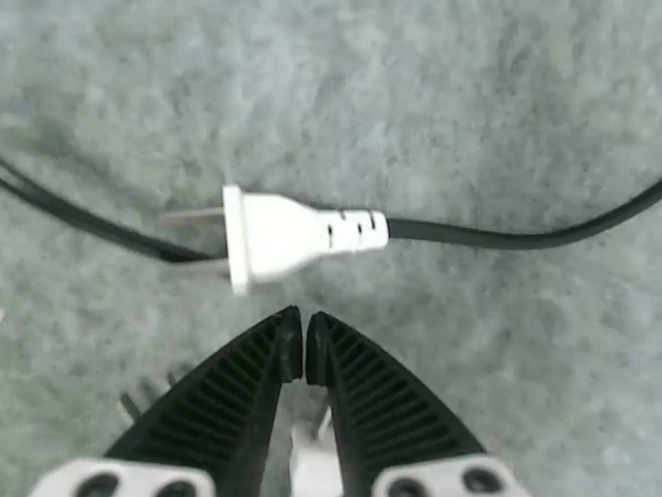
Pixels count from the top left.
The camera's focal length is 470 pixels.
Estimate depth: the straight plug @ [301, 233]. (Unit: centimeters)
The depth is 13.4 cm.
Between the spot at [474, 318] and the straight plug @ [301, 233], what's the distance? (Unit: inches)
About 3.0 in, straight-line.
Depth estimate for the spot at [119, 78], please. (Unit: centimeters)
Around 12.2 cm.
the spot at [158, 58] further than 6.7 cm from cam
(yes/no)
Yes
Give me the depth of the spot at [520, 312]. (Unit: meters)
Close to 0.173 m.
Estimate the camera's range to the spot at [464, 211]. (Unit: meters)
Close to 0.157 m.
